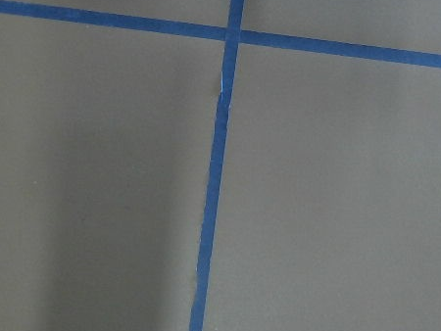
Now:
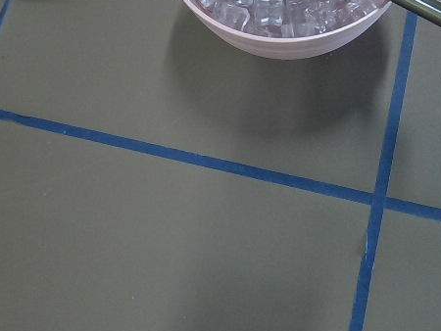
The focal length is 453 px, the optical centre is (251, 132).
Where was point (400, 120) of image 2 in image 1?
out of view
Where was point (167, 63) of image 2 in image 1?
out of view
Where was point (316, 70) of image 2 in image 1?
out of view
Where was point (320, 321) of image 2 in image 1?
[179, 166]
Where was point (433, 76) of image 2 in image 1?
out of view
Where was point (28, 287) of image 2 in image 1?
out of view
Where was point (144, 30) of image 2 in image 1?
out of view
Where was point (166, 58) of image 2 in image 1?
out of view
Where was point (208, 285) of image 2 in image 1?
[55, 146]
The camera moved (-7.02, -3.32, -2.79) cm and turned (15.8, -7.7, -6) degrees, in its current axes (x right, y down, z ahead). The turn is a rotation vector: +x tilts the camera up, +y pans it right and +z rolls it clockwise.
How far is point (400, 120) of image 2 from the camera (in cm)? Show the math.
Same point in image 1: out of view, so can't triangulate
Estimated depth ≈ 39.3 cm
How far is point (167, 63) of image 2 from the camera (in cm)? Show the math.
Same point in image 1: out of view, so can't triangulate
Estimated depth ≈ 43.2 cm
